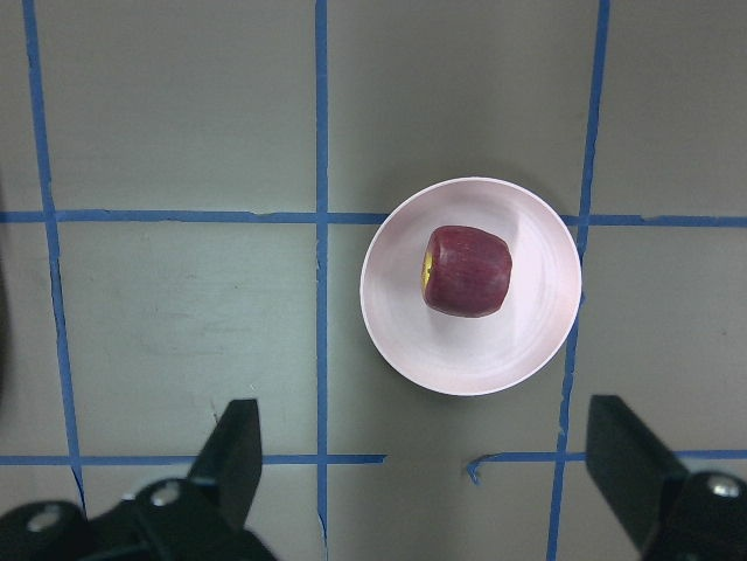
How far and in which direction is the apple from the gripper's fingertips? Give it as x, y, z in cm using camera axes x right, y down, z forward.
5.6, -5.0, 27.0
